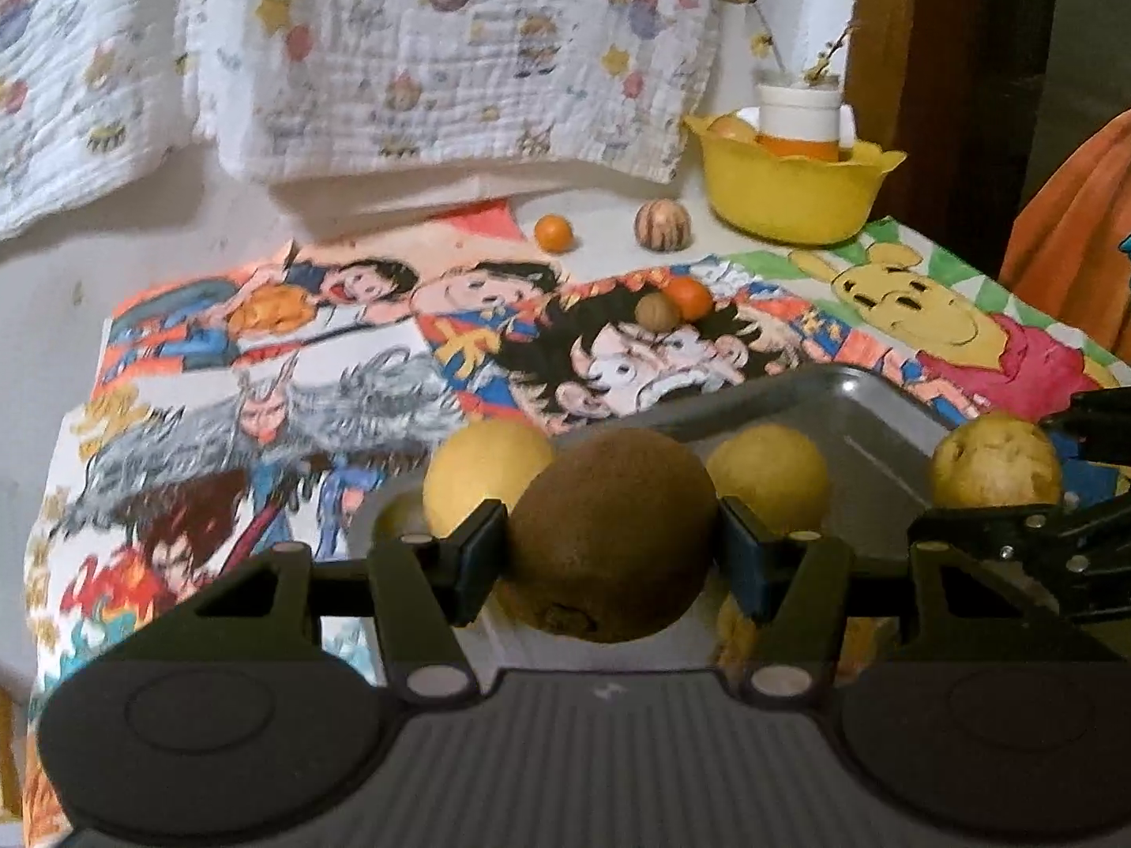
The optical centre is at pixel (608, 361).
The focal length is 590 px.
Determine the vector, in millimeters, from the camera's origin to the brown kiwi, with components along x forward, y left, z up.
(127, 0, -37)
